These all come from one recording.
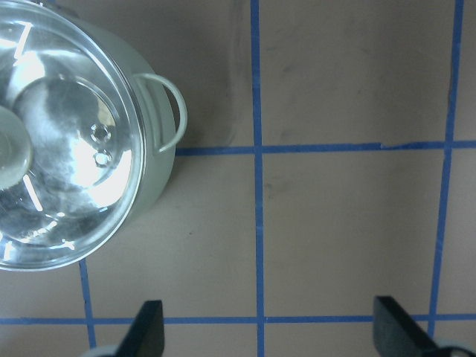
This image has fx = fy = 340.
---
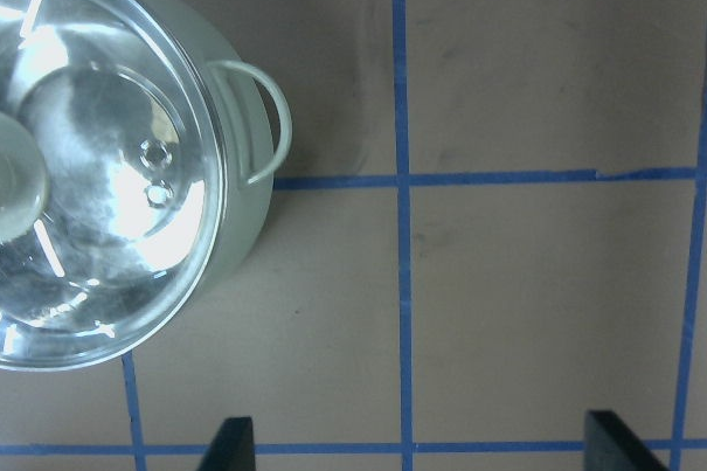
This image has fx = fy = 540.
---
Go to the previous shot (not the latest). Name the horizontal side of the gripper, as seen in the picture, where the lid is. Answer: left
